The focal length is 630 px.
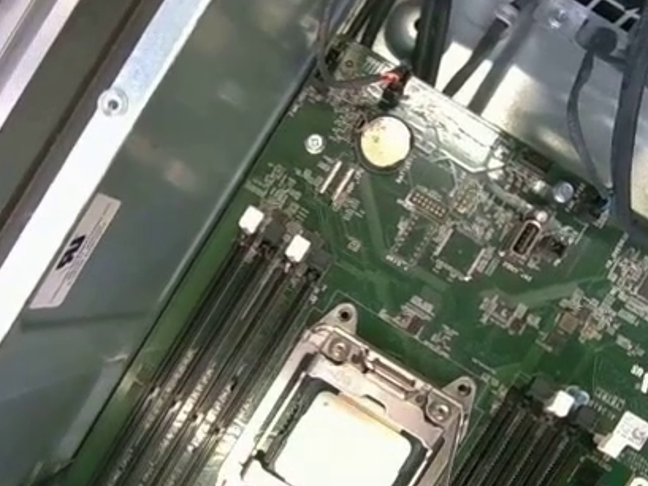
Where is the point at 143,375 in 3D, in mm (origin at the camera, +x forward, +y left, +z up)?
(248, 73, -54)

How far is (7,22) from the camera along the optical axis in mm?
285

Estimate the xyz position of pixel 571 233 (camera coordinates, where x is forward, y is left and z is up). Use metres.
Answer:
(0.255, -0.098, 0.003)

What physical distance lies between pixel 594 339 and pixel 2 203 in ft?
0.734

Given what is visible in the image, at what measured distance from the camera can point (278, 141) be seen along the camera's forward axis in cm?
25.6

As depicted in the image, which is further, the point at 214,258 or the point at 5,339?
the point at 214,258

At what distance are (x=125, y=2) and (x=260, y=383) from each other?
17.1cm

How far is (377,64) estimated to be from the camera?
258mm

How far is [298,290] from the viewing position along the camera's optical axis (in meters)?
0.248

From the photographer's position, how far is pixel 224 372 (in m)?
0.247

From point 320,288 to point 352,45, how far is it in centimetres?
9.9

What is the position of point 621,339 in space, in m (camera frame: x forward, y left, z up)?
(0.251, -0.119, -0.039)

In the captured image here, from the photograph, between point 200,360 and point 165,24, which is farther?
point 200,360

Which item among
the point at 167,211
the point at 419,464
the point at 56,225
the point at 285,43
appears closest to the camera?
the point at 56,225

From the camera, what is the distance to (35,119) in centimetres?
10.4

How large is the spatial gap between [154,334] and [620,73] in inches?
8.75

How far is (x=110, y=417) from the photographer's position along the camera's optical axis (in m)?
0.246

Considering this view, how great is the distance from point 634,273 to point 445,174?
85mm

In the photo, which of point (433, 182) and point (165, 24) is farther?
point (433, 182)

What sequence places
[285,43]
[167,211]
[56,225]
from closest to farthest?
[56,225] → [167,211] → [285,43]

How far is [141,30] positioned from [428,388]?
0.181 meters

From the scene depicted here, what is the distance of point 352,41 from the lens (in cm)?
26.0

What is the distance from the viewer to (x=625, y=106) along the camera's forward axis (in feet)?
0.652
